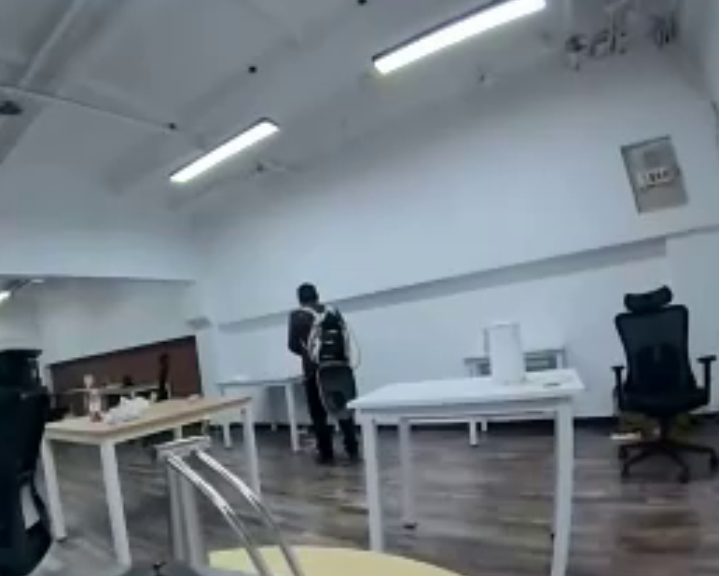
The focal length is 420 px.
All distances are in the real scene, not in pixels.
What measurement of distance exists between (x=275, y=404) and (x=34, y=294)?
380.3 cm

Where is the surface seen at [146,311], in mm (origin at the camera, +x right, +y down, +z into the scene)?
(-3144, 299, 5874)

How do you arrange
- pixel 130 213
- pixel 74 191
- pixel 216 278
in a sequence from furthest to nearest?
pixel 216 278
pixel 130 213
pixel 74 191

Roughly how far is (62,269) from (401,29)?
12.921ft

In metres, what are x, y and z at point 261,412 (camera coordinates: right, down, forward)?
(-1.144, 1.545, 5.098)

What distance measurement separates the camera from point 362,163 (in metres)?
4.69

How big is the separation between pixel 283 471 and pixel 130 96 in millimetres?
3587

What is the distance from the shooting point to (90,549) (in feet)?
5.54

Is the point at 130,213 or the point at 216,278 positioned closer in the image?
the point at 130,213

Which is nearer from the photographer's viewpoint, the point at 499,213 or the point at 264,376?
the point at 499,213

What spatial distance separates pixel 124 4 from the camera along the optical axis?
2309mm

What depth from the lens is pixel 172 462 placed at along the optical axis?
29.4 centimetres

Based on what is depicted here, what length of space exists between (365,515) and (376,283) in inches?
102.59

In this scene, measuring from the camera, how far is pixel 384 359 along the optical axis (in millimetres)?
4551

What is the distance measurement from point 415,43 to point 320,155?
218.8 cm

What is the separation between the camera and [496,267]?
4167mm

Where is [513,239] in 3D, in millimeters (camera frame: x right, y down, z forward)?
(1371, -439, 4099)

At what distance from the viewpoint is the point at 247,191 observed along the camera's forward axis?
207.73 inches

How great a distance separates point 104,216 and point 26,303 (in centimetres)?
198.1

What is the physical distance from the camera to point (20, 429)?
3.417ft

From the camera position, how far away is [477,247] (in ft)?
13.84

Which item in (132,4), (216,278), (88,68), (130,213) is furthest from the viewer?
(216,278)

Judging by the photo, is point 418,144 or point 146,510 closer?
point 146,510
